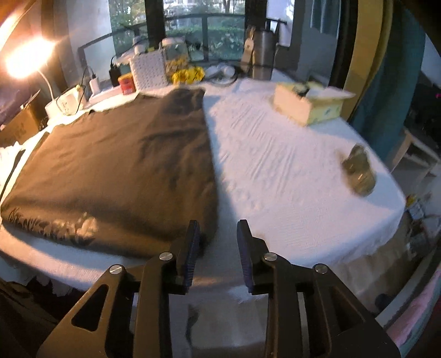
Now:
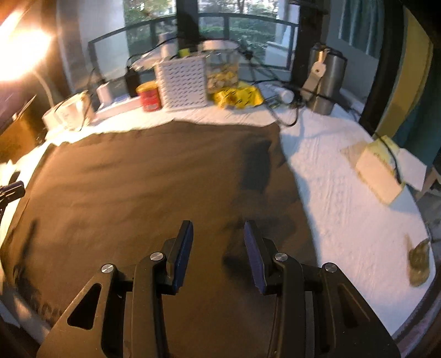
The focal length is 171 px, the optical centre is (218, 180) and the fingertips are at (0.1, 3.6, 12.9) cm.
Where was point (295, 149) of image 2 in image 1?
[222, 99]
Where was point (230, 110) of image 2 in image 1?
[182, 85]
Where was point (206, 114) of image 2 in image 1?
[165, 90]
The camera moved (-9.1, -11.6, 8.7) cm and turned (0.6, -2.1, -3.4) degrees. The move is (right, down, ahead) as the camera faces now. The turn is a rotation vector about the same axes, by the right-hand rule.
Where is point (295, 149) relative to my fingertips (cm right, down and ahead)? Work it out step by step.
Same point in image 1: (222, 99)
Lens distortion: too large to triangulate
Depth by eye: about 24.1 cm
Right of the camera: about 12.0 cm
Down from the camera: about -4.7 cm
From the fingertips = (right, down, depth) - fingertips = (12.0, -4.7, 24.1) - (0.1, 3.6, 12.9) = (11.9, -8.3, 11.2) cm
Would closing now pinch that exact spot? no
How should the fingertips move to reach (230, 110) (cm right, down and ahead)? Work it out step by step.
Same point in image 1: (182, 85)
Lens distortion: too large to triangulate
Depth by eye: about 32.4 cm
Right of the camera: about 2.4 cm
Down from the camera: about -14.1 cm
From the fingertips = (right, down, depth) - fingertips = (2.4, -14.1, 32.4) - (0.1, 3.6, 12.9) = (2.3, -17.7, 19.5) cm
Would closing now pinch that exact spot? no
